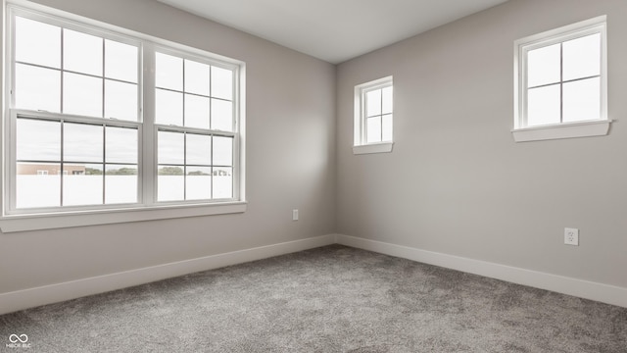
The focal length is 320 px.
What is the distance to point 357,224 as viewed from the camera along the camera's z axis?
4066 mm

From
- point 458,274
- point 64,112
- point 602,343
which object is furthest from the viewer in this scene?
point 458,274

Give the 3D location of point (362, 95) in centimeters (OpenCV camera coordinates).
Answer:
(64, -105, 410)

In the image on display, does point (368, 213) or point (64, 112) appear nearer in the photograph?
point (64, 112)

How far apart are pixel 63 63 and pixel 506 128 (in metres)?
3.62

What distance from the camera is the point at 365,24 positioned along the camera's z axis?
10.4ft

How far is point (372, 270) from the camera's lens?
3061mm

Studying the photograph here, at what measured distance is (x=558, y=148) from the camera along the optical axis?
2473mm

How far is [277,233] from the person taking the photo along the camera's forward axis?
3.67 meters

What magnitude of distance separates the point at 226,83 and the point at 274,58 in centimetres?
66

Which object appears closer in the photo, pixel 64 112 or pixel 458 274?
pixel 64 112

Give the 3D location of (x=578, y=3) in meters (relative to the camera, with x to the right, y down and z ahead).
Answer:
(2.01, -1.31, 2.39)

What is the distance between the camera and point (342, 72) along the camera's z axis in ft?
13.9

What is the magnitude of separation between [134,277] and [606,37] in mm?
4053

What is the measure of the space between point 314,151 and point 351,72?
115cm

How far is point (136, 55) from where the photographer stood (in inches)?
108

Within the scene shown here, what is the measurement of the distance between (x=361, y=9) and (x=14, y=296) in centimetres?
347

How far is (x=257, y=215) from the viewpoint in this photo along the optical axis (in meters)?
3.48

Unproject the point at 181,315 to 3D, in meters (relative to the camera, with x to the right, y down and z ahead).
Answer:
(-0.86, 0.90, 2.06)

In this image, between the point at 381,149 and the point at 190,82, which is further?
the point at 381,149

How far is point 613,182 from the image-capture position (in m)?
2.25

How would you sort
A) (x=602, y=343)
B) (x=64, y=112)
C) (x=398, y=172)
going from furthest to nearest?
(x=398, y=172), (x=64, y=112), (x=602, y=343)

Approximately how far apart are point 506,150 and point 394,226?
1.41 m
